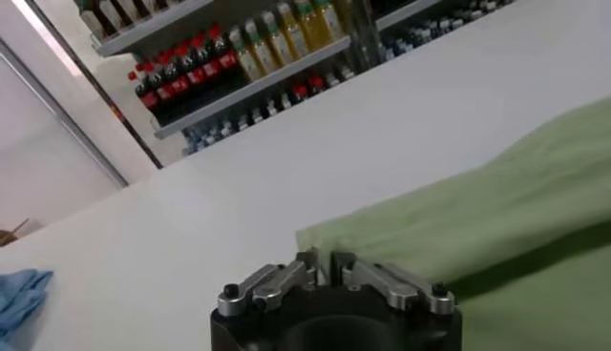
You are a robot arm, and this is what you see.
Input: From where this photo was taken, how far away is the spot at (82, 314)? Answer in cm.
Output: Approximately 38.7 cm
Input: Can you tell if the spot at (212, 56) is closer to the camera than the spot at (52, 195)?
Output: Yes
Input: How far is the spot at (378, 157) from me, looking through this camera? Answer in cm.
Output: Approximately 38.2 cm
